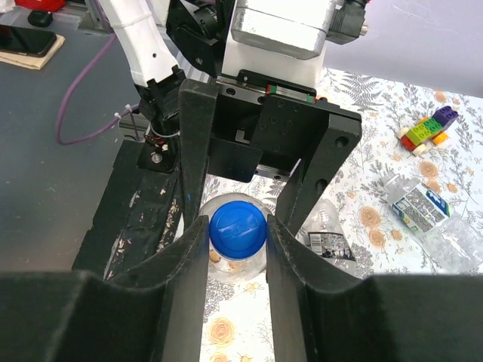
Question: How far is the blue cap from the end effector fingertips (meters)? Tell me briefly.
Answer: The gap from the gripper tips to the blue cap is around 0.003 meters.

